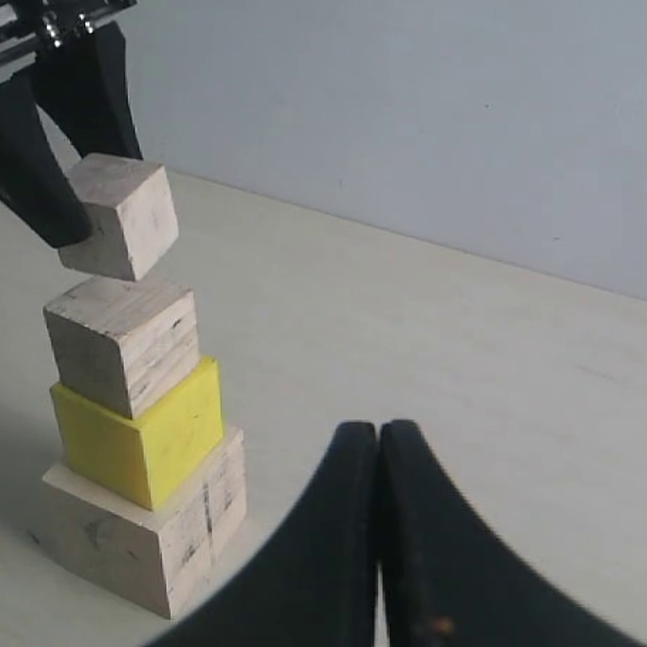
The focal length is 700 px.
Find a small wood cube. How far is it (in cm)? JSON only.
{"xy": [123, 219], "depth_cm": 28.8}
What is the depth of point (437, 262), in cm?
74.6
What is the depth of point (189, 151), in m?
0.860
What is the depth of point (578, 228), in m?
0.700
